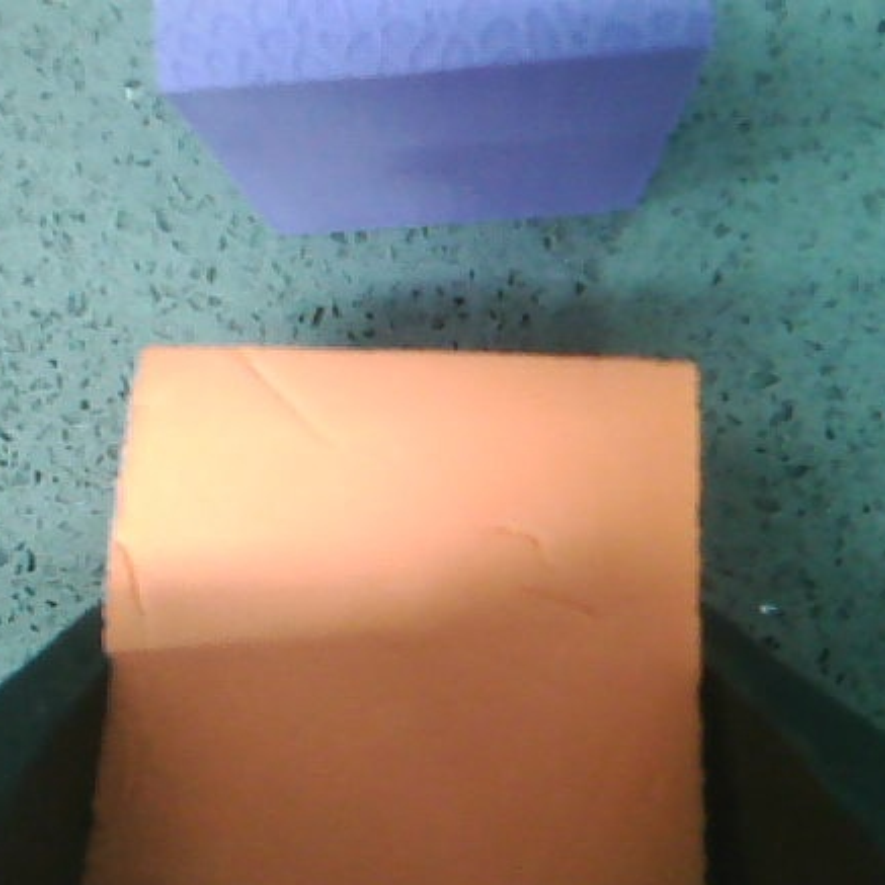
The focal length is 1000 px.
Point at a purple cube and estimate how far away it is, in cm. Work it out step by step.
Pixel: (355, 112)
Edge pixels: (185, 116), (677, 116)
Apparent size = 677 - 185 = 492 px
Physical size ≈ 5.7 cm
Distance from the camera = focal length * physical size / apparent size = 1000 * 5.7 / 492 = 11.6 cm
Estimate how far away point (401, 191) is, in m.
0.143
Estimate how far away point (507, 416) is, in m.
0.101
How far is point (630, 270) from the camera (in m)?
0.157
